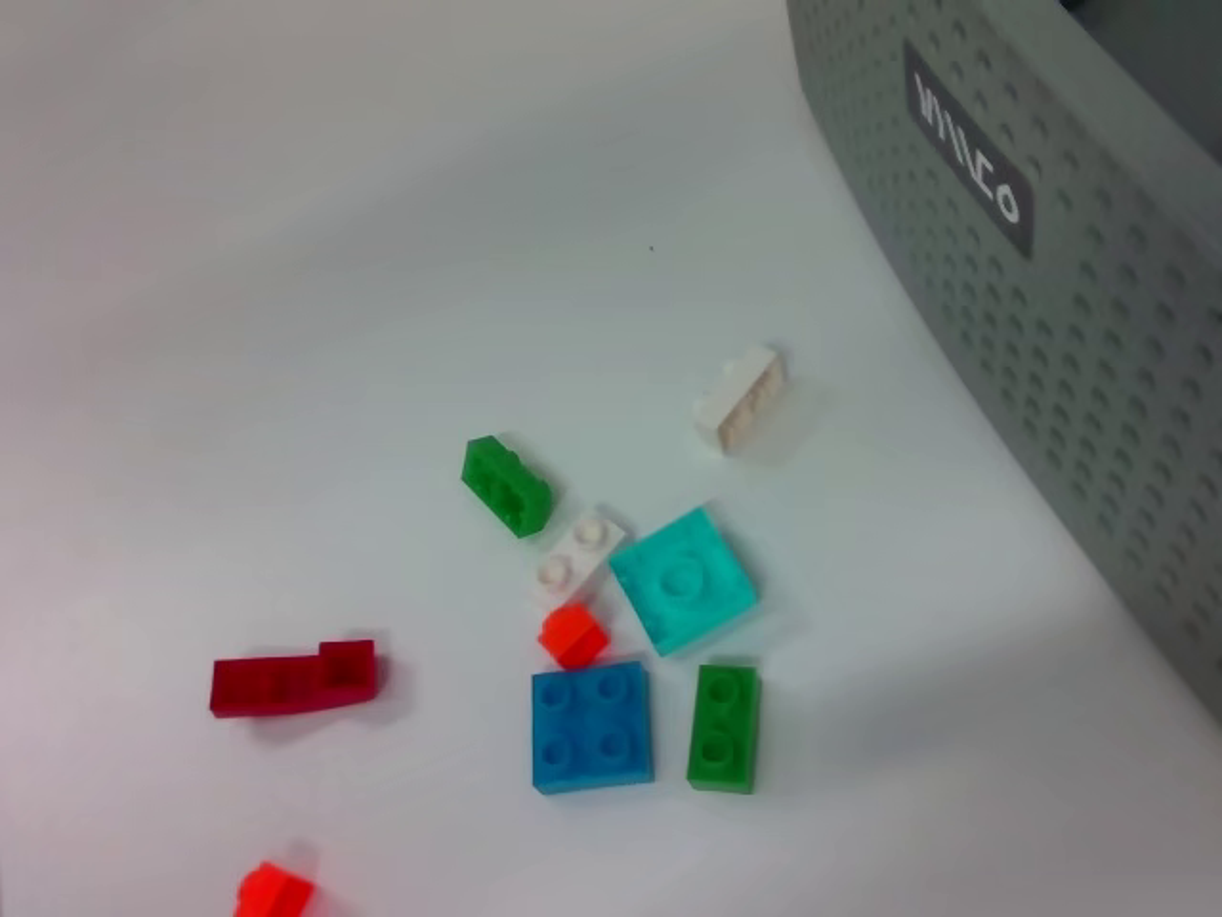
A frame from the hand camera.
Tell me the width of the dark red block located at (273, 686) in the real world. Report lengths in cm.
1.6 cm
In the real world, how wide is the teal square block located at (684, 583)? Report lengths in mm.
31 mm
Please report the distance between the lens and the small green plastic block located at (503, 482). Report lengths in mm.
349 mm
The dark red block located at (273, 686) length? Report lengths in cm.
4.9 cm
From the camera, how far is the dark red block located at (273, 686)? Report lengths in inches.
13.3 in
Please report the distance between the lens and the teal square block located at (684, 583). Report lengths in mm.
324 mm
